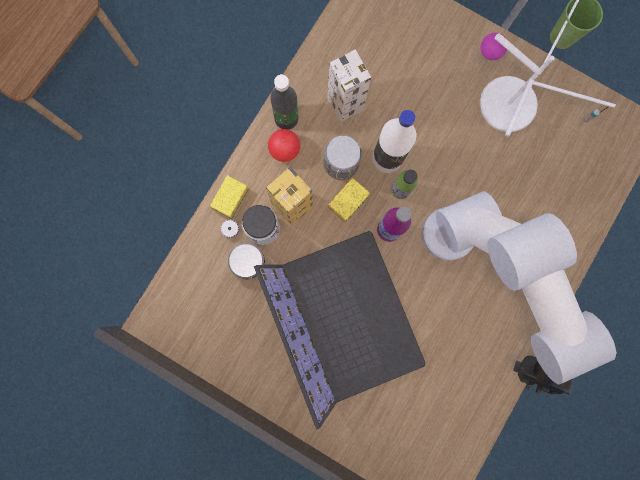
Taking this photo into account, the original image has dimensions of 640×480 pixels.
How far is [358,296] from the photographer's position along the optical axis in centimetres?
136.1

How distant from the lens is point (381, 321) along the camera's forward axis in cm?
135.5

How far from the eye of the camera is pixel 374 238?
1381 mm

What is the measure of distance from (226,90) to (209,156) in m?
0.283

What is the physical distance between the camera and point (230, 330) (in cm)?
136.0

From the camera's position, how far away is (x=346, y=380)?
1.337 meters

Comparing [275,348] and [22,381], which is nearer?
[275,348]

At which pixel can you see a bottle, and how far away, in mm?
(284, 103), 1263 mm

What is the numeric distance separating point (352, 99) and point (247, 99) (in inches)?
43.93

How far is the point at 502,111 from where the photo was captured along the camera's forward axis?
1420 mm

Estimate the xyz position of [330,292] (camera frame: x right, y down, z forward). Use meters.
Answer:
(0.025, 0.125, 1.361)

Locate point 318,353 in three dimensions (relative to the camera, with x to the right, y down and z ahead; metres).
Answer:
(-0.004, 0.267, 1.344)

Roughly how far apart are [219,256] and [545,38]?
177.3 cm

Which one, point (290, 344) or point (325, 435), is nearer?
point (290, 344)

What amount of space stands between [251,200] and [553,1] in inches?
69.49

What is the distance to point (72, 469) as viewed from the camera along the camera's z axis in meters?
2.141

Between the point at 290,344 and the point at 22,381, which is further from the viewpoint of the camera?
the point at 22,381

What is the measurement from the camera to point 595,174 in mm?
1417
